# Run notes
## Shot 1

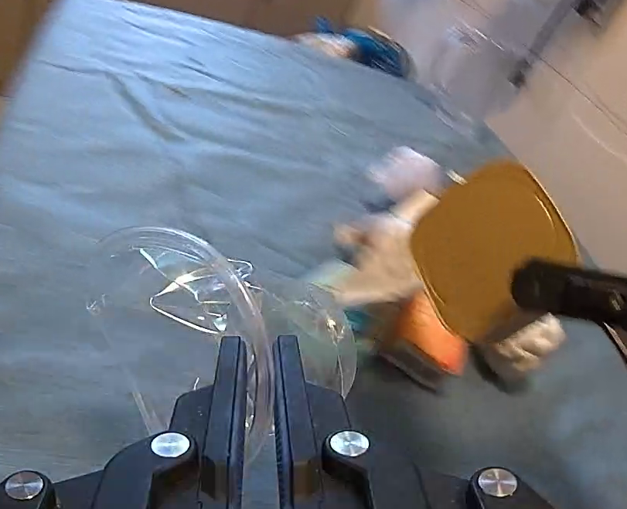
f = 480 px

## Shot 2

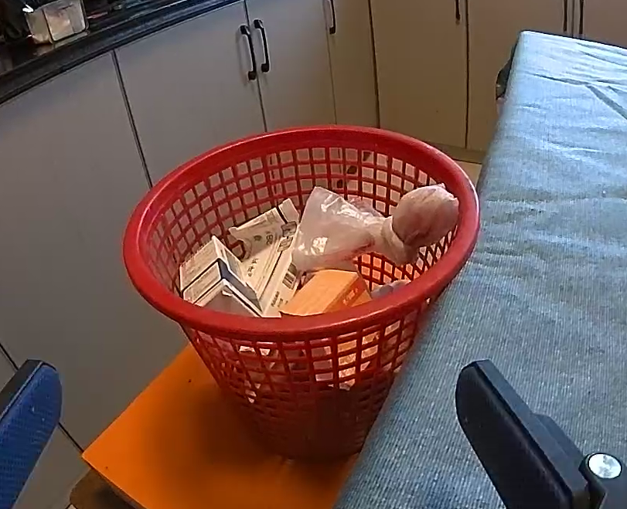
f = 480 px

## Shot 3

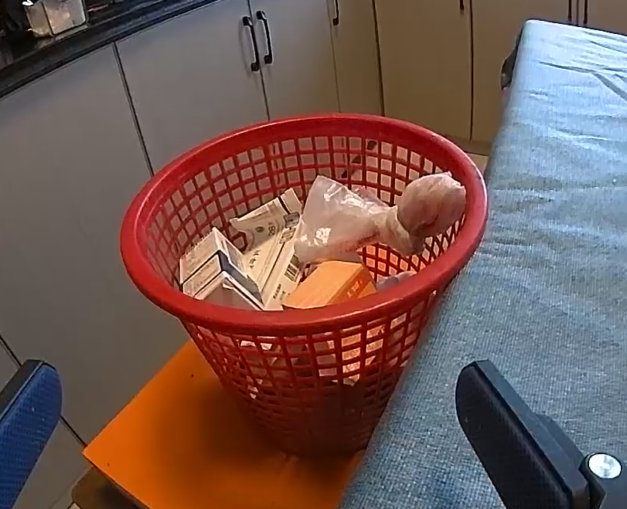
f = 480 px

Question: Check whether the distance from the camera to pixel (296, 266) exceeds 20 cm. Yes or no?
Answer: Yes.

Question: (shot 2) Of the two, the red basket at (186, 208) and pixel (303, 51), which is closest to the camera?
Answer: It's the red basket at (186, 208).

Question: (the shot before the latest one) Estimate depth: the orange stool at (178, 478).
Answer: It's 32.4 cm away.

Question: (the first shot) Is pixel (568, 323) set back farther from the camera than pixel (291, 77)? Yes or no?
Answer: No.

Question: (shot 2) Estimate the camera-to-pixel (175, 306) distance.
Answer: 21.1 cm or so.

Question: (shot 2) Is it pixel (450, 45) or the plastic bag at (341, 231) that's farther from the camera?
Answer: Pixel (450, 45) is more distant.

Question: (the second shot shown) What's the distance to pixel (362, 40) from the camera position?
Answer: 152.7 cm, roughly.

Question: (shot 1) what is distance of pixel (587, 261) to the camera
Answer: That's 57.8 cm.

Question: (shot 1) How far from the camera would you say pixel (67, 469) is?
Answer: 16.2 cm, roughly.

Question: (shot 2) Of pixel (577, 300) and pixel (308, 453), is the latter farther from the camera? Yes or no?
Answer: Yes.

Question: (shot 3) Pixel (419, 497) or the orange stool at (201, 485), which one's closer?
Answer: Pixel (419, 497), it seems.

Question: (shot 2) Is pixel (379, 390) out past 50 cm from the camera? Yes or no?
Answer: No.

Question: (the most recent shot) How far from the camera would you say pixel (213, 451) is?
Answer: Approximately 33.5 cm.

